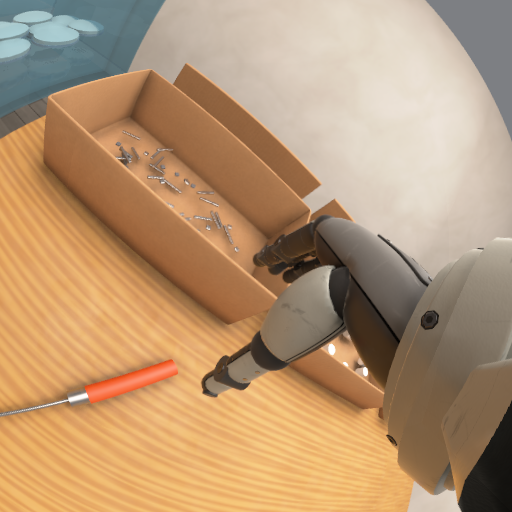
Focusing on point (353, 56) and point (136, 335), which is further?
point (353, 56)

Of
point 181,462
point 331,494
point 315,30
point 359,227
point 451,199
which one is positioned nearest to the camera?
point 359,227

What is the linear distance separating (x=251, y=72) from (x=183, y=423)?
5.838ft

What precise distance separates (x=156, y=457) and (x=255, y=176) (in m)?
0.589

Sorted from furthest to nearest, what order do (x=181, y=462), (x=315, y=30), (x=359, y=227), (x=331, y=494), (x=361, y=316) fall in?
(x=315, y=30), (x=331, y=494), (x=181, y=462), (x=359, y=227), (x=361, y=316)

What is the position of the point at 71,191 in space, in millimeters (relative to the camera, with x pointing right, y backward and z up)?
(-347, -361, 121)

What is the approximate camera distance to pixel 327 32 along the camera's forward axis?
986 mm

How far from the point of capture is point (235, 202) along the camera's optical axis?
610 millimetres

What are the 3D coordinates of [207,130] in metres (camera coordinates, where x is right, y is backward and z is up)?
(-0.109, -0.496, 0.282)

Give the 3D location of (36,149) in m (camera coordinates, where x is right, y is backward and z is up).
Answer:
(-0.457, -0.332, 0.222)

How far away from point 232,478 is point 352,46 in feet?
6.183

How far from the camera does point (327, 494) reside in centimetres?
40.5

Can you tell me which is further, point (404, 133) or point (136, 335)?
point (404, 133)

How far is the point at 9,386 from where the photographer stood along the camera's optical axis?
18.4cm

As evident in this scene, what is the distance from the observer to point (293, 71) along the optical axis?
4.037 ft

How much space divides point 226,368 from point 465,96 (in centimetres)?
185.4

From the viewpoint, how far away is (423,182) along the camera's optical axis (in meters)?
1.402

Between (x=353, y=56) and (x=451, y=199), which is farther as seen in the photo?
(x=451, y=199)

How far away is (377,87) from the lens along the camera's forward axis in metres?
1.123

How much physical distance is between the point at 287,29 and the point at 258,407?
1800 mm

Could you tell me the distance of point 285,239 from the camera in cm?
14.1

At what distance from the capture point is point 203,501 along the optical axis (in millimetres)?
269

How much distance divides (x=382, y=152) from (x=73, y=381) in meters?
1.814
